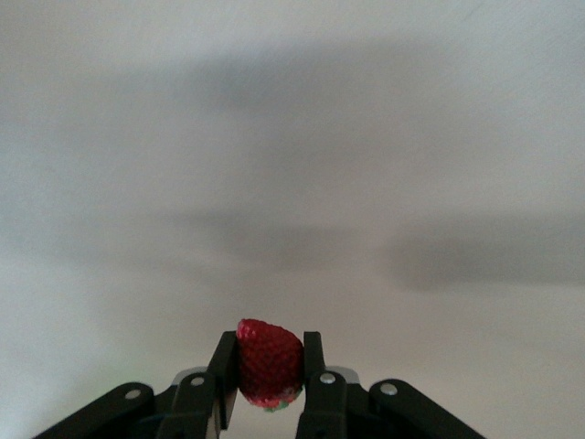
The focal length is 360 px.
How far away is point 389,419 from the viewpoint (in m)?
0.099

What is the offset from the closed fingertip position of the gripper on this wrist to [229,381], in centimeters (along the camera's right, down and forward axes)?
(-1.4, 0.1, -3.1)

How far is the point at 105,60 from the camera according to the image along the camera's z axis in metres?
0.228

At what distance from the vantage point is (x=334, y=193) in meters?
0.221

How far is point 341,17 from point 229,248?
169 millimetres

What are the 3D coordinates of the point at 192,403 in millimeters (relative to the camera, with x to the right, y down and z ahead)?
(-30, 54, 104)

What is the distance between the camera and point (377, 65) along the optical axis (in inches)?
7.12

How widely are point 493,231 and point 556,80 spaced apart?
8.1cm

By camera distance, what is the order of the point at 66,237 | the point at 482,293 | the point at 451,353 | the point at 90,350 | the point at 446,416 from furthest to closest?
1. the point at 90,350
2. the point at 66,237
3. the point at 451,353
4. the point at 482,293
5. the point at 446,416

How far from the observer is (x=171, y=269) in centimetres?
29.6

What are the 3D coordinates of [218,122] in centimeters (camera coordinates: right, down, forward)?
(-4.8, -6.2, 22.3)

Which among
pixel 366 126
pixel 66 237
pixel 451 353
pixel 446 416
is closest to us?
pixel 446 416

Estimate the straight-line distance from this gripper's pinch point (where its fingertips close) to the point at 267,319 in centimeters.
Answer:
12.7

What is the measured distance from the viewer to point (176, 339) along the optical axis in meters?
0.338

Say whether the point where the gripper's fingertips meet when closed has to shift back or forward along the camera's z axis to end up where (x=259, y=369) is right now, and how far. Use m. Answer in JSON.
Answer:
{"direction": "back", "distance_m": 0.025}

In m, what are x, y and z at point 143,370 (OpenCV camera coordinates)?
(-0.166, 0.164, 0.384)

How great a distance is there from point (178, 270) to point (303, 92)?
17.9 centimetres

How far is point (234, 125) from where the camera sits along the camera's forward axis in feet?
0.725

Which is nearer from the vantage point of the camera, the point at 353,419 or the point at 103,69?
the point at 353,419

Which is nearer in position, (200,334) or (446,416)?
(446,416)

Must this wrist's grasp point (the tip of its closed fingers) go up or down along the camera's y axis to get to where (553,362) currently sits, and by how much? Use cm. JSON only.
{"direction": "down", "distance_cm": 3.2}

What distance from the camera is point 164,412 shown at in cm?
10.7

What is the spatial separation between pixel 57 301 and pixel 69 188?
6.01 inches

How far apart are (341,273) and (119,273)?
206 mm

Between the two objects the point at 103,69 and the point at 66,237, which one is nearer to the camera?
the point at 103,69

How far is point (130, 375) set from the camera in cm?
39.6

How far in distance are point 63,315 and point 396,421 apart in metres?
0.402
